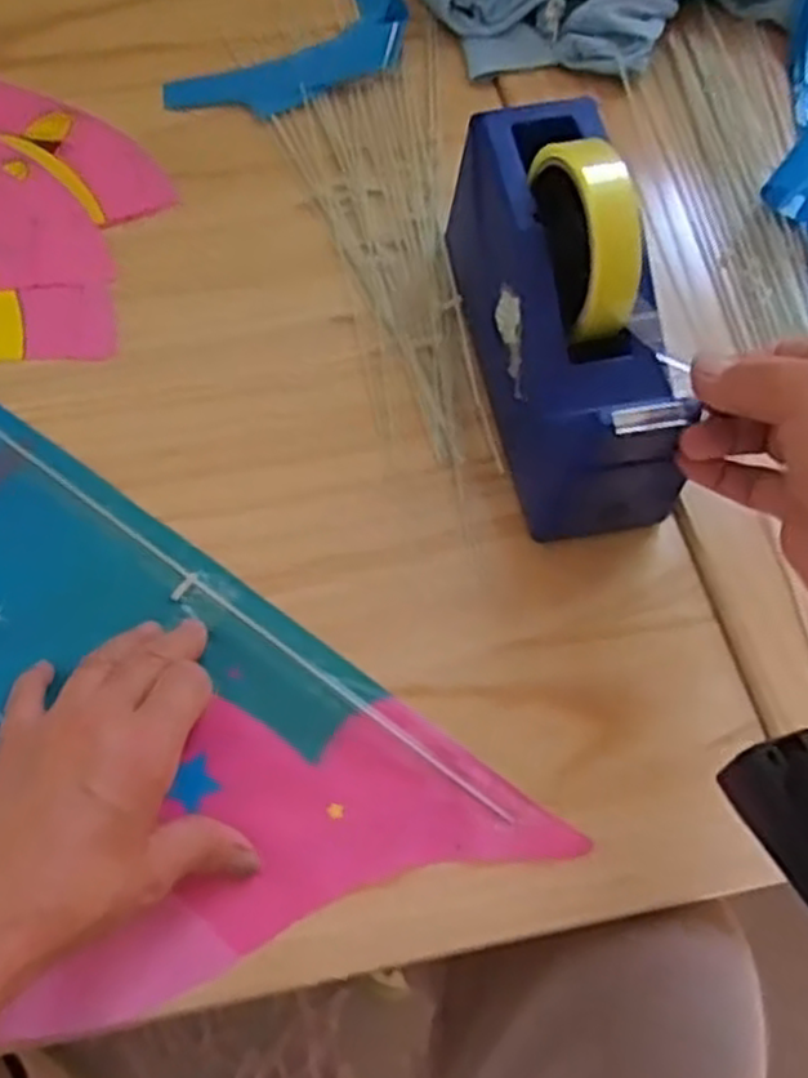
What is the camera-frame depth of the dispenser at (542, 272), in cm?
45.7
